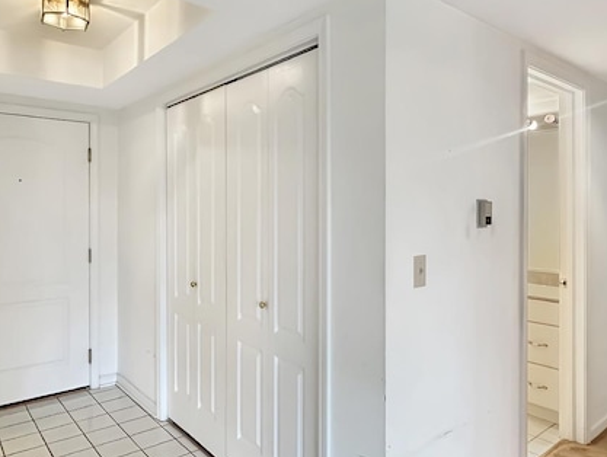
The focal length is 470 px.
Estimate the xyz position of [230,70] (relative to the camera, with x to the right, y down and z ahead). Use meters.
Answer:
(-0.37, -0.79, 2.30)

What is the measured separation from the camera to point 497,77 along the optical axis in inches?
78.3

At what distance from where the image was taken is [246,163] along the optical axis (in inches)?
87.7

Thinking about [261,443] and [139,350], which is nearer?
[261,443]

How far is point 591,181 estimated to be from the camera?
2677mm

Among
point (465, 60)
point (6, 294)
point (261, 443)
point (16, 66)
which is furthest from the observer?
point (6, 294)

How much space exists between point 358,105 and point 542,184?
2293mm

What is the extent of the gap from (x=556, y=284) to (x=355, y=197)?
2.00 m

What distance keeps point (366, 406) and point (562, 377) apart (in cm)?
172

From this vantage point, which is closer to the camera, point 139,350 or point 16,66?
point 16,66

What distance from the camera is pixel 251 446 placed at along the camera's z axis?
2.30 m

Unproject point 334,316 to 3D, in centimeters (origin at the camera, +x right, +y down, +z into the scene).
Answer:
(11, 32, 175)

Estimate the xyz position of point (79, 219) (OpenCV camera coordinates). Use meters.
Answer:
(-1.68, -0.08, 3.47)

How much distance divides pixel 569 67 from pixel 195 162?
82.9 inches

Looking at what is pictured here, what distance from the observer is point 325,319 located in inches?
70.1

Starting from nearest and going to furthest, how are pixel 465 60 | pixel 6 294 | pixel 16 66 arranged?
pixel 465 60
pixel 16 66
pixel 6 294

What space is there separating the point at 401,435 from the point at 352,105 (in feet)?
3.83

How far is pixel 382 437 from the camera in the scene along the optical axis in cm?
161

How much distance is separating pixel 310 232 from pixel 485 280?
771 mm

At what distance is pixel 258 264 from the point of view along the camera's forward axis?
219cm

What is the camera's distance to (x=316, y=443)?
1.91 m

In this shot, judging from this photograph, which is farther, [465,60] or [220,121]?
[220,121]

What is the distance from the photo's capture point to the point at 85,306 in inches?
139
